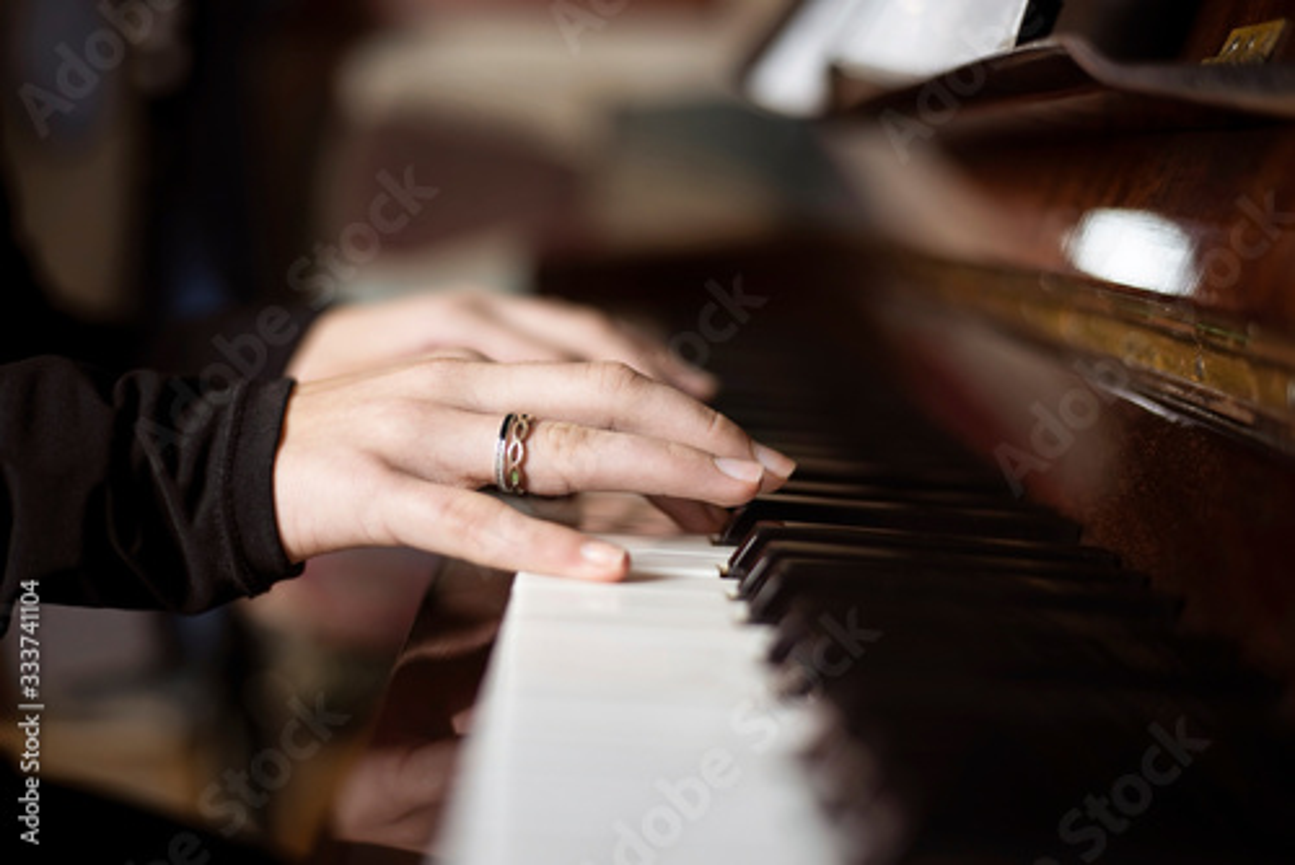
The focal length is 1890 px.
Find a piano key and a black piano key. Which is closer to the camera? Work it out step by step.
Piano key: at (900, 519), depth ≈ 48.1 cm
Black piano key: at (938, 591), depth ≈ 43.0 cm
Comparison: 43.0 < 48.1
Answer: black piano key
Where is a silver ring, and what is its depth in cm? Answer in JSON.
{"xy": [511, 454], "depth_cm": 46.1}
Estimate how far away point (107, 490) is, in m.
0.477
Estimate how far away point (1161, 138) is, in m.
0.473
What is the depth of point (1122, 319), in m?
0.465
